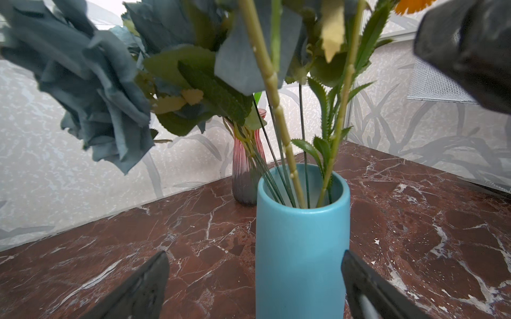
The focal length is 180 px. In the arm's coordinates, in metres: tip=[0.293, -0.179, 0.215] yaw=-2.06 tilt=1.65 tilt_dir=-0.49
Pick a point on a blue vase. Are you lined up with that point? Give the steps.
Blue vase: pixel (302, 238)
Going straight down, the gripper lands: below the picture
Error right in the picture ≈ 0.030 m
Error up in the picture ≈ 0.020 m
Picture right, in the arm's axes = (cos(yaw), sin(yaw)) = (cos(-2.06), sin(-2.06)) = (-0.470, -0.883)
Picture up, in the arm's axes = (-sin(yaw), cos(yaw)) = (0.883, -0.470)
Move = error right · picture right + error up · picture up = 0.030 · (-0.470, -0.883) + 0.020 · (0.883, -0.470) = (0.004, -0.036) m
Goal = tip + move = (0.293, -0.179) + (0.004, -0.036) = (0.297, -0.215) m
Length of the move = √(0.004² + (-0.036)²) = 0.036 m
Lined up (within 0.02 m)? 0.036 ≥ 0.02, so no
